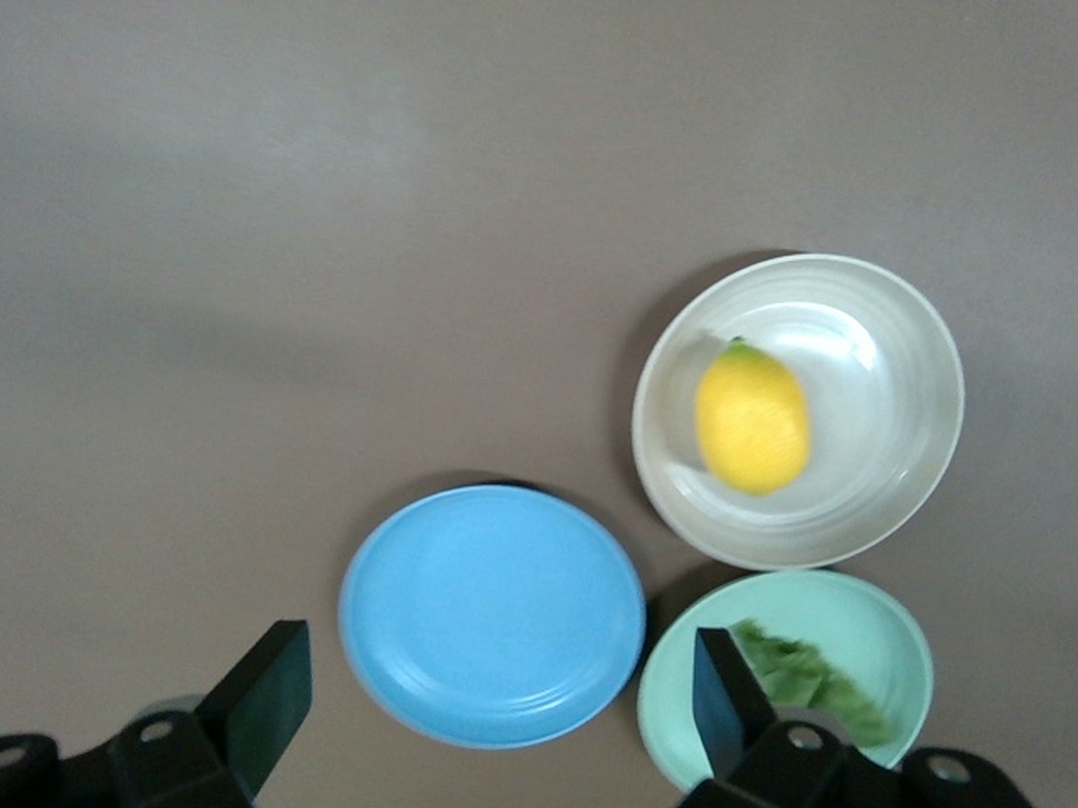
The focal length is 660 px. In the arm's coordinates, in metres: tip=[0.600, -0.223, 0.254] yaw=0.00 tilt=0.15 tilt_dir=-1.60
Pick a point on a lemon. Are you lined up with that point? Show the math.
Lemon: pixel (753, 438)
Spot straight below the gripper: (529, 413)
Gap right in the picture ≈ 0.122 m
Gap up in the picture ≈ -0.001 m
Picture right, in the arm's axes = (cos(yaw), sin(yaw)) = (cos(0.00), sin(0.00)) = (1.000, 0.000)
Picture up, in the arm's axes = (-sin(yaw), cos(yaw)) = (0.000, 1.000)
Move = gap right × picture right + gap up × picture up = 0.122 × (1.000, 0.000) + (-0.001) × (0.000, 1.000) = (0.122, -0.001) m
Target = tip + move = (0.600, -0.223) + (0.122, -0.001) = (0.722, -0.224) m
Distance to move = √(0.122² + (-0.001)²) = 0.122 m
Lined up (within 0.02 m)? 0.122 ≥ 0.02, so no
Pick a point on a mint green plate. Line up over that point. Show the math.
Mint green plate: pixel (863, 630)
Spot straight below the gripper: (529, 413)
Gap right in the picture ≈ 0.222 m
Gap up in the picture ≈ -0.154 m
Picture right, in the arm's axes = (cos(yaw), sin(yaw)) = (cos(0.00), sin(0.00)) = (1.000, 0.000)
Picture up, in the arm's axes = (-sin(yaw), cos(yaw)) = (0.000, 1.000)
Move = gap right × picture right + gap up × picture up = 0.222 × (1.000, 0.000) + (-0.154) × (0.000, 1.000) = (0.222, -0.154) m
Target = tip + move = (0.600, -0.223) + (0.222, -0.154) = (0.822, -0.377) m
Distance to move = √(0.222² + (-0.154)²) = 0.270 m
Lined up before moving (within 0.02 m)? 0.270 ≥ 0.02, so no
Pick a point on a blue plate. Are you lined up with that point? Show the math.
Blue plate: pixel (492, 601)
Spot straight below the gripper: (529, 413)
Gap right in the picture ≈ -0.029 m
Gap up in the picture ≈ -0.131 m
Picture right, in the arm's axes = (cos(yaw), sin(yaw)) = (cos(0.00), sin(0.00)) = (1.000, 0.000)
Picture up, in the arm's axes = (-sin(yaw), cos(yaw)) = (0.000, 1.000)
Move = gap right × picture right + gap up × picture up = -0.029 × (1.000, 0.000) + (-0.131) × (0.000, 1.000) = (-0.029, -0.131) m
Target = tip + move = (0.600, -0.223) + (-0.029, -0.131) = (0.571, -0.354) m
Distance to move = √((-0.029)² + (-0.131)²) = 0.134 m
Lined up (within 0.02 m)? 0.134 ≥ 0.02, so no
